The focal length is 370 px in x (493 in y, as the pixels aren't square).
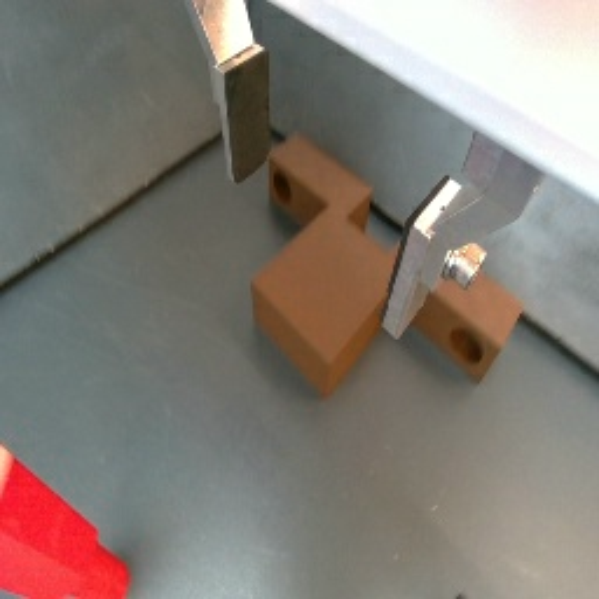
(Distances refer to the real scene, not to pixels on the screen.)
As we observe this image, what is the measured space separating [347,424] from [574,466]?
0.12m

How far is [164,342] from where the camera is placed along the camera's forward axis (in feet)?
0.73

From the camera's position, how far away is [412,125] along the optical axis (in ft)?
0.88

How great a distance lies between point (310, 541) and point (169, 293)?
144mm

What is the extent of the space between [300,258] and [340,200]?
50mm

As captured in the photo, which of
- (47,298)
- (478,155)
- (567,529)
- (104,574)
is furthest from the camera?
(47,298)

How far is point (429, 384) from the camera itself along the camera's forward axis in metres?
0.21

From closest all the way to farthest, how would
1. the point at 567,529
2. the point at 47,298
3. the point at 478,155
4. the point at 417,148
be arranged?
the point at 478,155 < the point at 567,529 < the point at 47,298 < the point at 417,148

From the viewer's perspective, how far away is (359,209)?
9.77 inches

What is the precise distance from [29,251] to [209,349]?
135mm

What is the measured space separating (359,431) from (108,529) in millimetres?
130

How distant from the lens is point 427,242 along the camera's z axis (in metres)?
0.11

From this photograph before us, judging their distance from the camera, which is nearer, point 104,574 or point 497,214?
point 497,214

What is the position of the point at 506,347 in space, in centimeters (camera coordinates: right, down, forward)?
(13.5, 2.1, 22.9)

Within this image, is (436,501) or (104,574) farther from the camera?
(436,501)

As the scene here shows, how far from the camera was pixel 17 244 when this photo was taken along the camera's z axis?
238 mm

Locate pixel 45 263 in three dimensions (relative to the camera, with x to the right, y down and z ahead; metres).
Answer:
(-0.171, -0.020, 0.252)

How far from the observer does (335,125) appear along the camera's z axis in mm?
297

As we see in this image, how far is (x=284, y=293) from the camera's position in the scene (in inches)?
8.09

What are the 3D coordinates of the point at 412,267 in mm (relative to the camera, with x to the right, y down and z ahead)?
(39, -8, 119)

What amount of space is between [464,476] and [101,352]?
212mm

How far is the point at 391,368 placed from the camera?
0.22m

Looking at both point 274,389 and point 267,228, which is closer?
point 274,389
